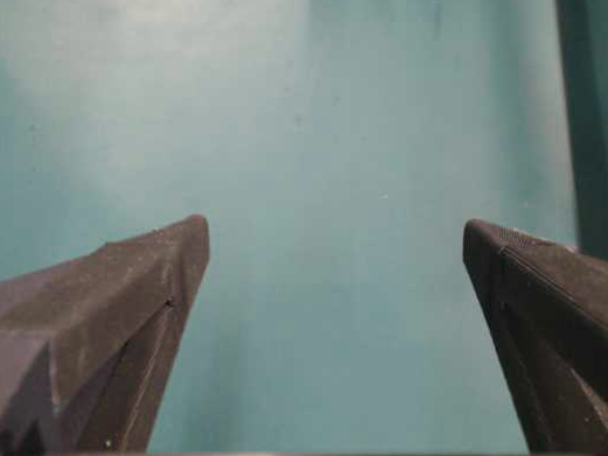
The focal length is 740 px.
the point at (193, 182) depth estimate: 25.8 centimeters
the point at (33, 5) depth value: 29.4 centimeters
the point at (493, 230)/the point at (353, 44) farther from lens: the point at (353, 44)
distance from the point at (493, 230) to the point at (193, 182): 13.3 centimeters
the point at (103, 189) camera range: 25.6 centimeters
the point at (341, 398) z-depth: 22.5 centimeters
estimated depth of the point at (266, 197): 25.6 centimeters
